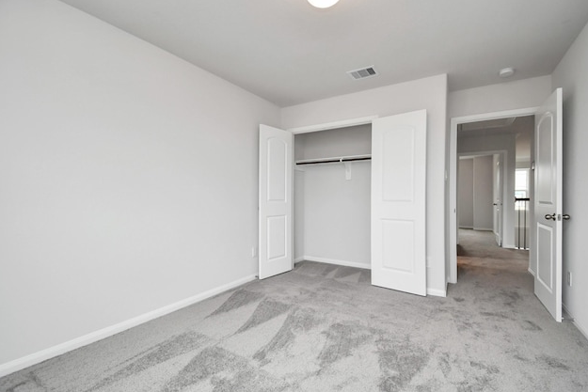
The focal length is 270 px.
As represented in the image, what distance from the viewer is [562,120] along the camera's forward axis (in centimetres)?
253

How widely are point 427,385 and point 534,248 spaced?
2976 mm

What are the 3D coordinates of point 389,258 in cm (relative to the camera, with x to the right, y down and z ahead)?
(116, 76, 331)

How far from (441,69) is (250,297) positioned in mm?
3271

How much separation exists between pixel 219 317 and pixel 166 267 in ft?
2.34

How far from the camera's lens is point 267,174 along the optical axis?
379 cm

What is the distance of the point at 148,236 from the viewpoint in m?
2.52

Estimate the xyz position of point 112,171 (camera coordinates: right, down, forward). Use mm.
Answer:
(-1520, -204, 2272)

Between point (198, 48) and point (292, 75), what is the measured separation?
1.07 m

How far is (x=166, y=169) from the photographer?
2.67 metres

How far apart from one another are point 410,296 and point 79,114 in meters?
3.57

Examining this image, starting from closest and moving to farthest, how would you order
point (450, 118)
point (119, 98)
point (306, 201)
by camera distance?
point (119, 98)
point (450, 118)
point (306, 201)

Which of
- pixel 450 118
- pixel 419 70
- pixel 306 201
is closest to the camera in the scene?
pixel 419 70

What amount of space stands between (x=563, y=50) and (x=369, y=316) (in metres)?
3.12

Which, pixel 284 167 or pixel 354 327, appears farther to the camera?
pixel 284 167

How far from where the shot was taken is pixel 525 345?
2061 millimetres

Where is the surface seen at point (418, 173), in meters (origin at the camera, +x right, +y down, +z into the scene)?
(1.40, -0.25, 3.10)

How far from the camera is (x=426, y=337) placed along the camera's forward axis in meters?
2.17

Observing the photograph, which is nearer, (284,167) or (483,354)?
(483,354)

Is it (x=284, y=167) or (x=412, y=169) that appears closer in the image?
(x=412, y=169)

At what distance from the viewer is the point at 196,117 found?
297 cm

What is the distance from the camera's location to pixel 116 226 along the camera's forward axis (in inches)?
90.3

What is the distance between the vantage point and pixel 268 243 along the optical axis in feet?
12.5
